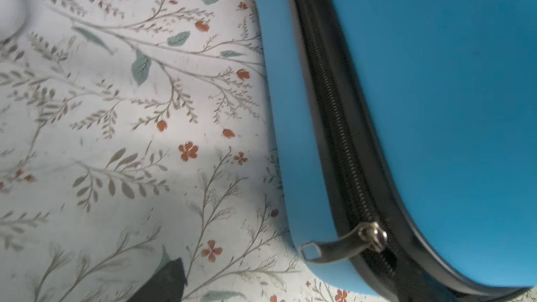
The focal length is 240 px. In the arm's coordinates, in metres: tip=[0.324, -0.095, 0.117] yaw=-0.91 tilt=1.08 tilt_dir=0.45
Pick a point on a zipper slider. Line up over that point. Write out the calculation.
Zipper slider: pixel (368, 236)
Going straight down, the gripper lands at: (235, 287)
Error right in the picture ≈ 0.032 m
Error up in the picture ≈ 0.014 m
Picture right, in the arm's axes = (cos(yaw), sin(yaw)) = (cos(-0.91), sin(-0.91)) = (0.614, -0.790)
Picture up, in the arm's axes = (-sin(yaw), cos(yaw)) = (0.790, 0.614)
Move = error right × picture right + error up × picture up = 0.032 × (0.614, -0.790) + 0.014 × (0.790, 0.614) = (0.031, -0.017) m
New position = tip + move = (0.324, -0.095) + (0.031, -0.017) = (0.355, -0.112) m
Length of the move = √(0.031² + (-0.017)²) = 0.035 m
Already lined up (within 0.02 m)? 0.035 ≥ 0.02, so no
